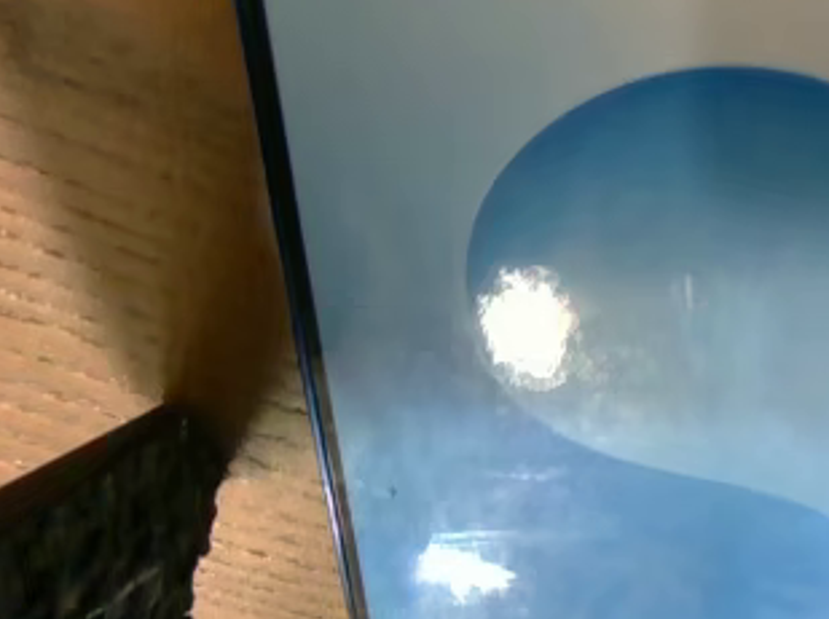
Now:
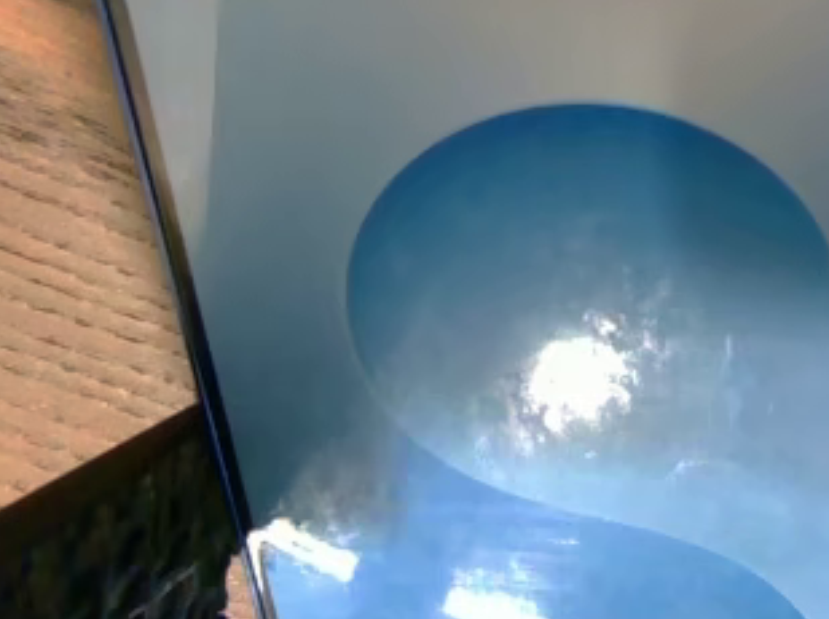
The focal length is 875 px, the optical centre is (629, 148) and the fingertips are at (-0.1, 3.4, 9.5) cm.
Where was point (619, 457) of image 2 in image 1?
[722, 418]
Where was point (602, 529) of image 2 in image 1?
[696, 486]
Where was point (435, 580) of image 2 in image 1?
[530, 542]
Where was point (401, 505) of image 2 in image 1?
[501, 469]
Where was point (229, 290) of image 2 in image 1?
[336, 257]
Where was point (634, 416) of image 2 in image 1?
[742, 376]
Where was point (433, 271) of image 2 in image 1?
[557, 235]
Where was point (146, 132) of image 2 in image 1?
[259, 97]
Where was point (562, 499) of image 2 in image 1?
[661, 461]
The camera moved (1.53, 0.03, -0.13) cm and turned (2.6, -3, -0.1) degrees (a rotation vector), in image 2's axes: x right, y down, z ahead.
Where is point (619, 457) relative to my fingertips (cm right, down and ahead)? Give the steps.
Match in image 1: (722, 418)
Lens distortion: small
With the camera's turn undone = (722, 418) rotated by (-2.6, 3, 0.1) degrees = (770, 464)
Parallax in x = 770 − 619 = 151 px
Pixels from centre = 770 − 629 = 141 px
Depth = (focal length × move right − pixels from centre × move ahead) / parallax = (875 × 1.53 − 141 × (-0.13)) / 151 = (1338.75 − (-18.33)) / 151 = 1357.08 / 151 = 9.0 cm
Right of the camera = (x − centre x) × depth / focal length = (619 − 629) × 9.0 / 875 = -0.1 cm
Down from the camera = (y − centre y) × depth / focal length = (457 − 148) × 9.0 / 875 = 3.2 cm
Offset = (right, down, depth) − fingertips = (-0.1, 3.2, 9.0) − (-0.1, 3.4, 9.5) = (0.0, -0.2, -0.5) cm
If I closed now, would that point be between the fingertips? yes
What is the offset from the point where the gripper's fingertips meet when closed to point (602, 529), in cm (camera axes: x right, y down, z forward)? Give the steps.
Match in image 1: (696, 486)
Lens distortion: small
With the camera's turn undone = (696, 486) rotated by (-2.6, 3, 0.1) degrees = (743, 535)
Parallax in x = 743 − 602 = 141 px
Pixels from centre = 743 − 629 = 114 px
Depth = (focal length × move right − pixels from centre × move ahead) / parallax = (875 × 1.53 − 114 × (-0.13)) / 141 = (1338.75 − (-14.82)) / 141 = 1353.57 / 141 = 9.6 cm
Right of the camera = (x − centre x) × depth / focal length = (602 − 629) × 9.6 / 875 = -0.3 cm
Down from the camera = (y − centre y) × depth / focal length = (529 − 148) × 9.6 / 875 = 4.2 cm
Offset = (right, down, depth) − fingertips = (-0.3, 4.2, 9.6) − (-0.1, 3.4, 9.5) = (-0.2, 0.8, 0.1) cm
If I closed now, would that point be between the fingertips? yes
